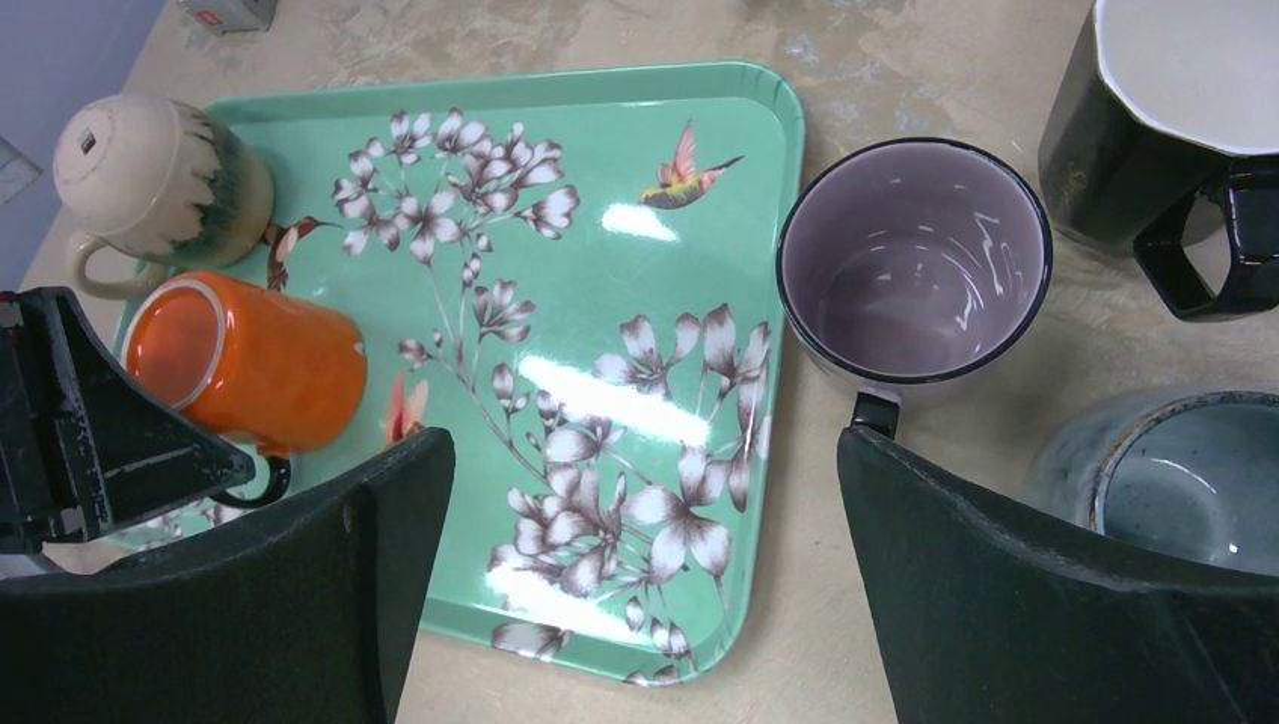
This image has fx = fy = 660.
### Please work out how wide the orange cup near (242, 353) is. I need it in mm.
Best guess: 80 millimeters.

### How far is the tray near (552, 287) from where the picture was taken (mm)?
Depth: 358 millimeters.

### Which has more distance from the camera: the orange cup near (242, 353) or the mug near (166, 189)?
That would be the mug.

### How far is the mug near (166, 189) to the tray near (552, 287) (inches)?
It comes to 9.2 inches.

